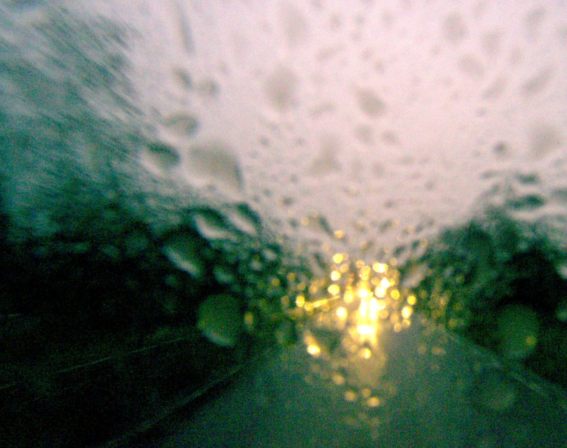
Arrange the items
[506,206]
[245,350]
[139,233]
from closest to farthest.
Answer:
[245,350]
[506,206]
[139,233]

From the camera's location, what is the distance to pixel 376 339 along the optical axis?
1099 cm

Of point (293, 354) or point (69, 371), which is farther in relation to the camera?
point (293, 354)

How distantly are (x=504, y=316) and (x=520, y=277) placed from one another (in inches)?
87.7

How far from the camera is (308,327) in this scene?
1636 cm

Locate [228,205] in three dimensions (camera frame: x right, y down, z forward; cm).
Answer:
(-469, -155, 3872)

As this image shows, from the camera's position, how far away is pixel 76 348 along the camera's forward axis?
1850 centimetres

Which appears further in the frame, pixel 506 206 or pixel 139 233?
pixel 139 233

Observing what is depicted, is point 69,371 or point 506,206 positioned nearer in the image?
point 69,371

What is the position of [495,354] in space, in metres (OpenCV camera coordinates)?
(4.81, 2.89, 7.55)

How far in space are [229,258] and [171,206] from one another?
19.3 ft

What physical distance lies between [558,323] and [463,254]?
1641cm

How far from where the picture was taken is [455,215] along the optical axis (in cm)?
3000

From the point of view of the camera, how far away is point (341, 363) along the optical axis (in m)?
7.67

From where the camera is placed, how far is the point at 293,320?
17896 mm

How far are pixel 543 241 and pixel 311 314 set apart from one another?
13.0 metres

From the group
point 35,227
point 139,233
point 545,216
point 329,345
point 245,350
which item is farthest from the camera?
point 139,233

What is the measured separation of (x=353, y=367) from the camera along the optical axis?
7.26m

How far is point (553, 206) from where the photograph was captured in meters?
14.7

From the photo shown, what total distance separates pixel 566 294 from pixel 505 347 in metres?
10.9

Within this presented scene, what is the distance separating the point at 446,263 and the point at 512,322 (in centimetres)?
2497

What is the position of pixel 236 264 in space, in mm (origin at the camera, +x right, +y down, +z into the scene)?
(-3711, 3494, 33673)

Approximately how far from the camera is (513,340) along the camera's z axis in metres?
8.96
